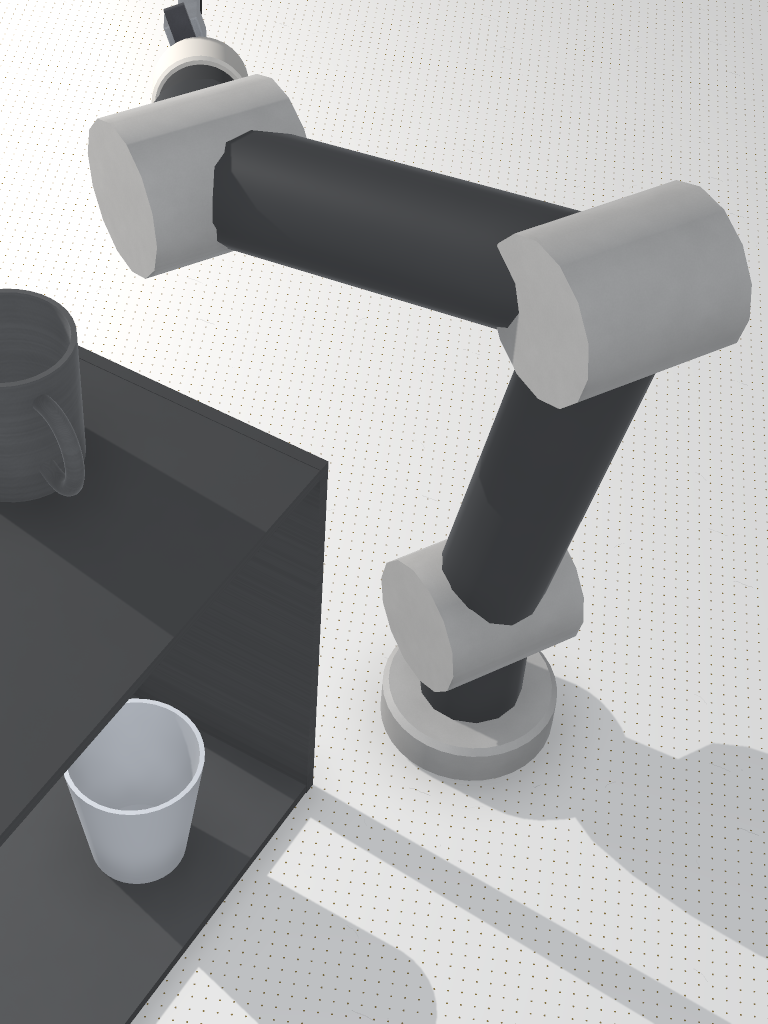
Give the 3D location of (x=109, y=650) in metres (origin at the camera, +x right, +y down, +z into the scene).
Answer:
(-0.138, 0.070, 1.000)

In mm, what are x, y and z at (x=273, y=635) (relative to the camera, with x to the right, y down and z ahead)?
(-68, 76, 1220)

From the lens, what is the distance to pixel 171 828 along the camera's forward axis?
3.966 ft

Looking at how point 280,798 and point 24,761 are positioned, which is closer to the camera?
point 24,761

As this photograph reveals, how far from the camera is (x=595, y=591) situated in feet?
4.76

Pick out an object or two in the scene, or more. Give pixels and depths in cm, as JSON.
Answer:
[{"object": "mug", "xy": [40, 399], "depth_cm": 101.4}]

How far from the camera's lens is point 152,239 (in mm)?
1072

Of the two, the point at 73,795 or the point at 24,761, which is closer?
the point at 24,761

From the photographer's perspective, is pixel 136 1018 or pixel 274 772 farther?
pixel 274 772

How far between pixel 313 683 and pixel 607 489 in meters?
0.38

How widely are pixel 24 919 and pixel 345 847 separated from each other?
0.21 metres

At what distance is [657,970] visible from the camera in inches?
48.86

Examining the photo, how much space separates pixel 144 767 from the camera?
1268 millimetres

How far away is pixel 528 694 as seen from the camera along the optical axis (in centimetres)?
134.0

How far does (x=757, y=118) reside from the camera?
1863 millimetres

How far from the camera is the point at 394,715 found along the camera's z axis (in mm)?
1325

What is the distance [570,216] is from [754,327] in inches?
27.89

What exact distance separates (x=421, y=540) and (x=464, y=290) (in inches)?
19.06
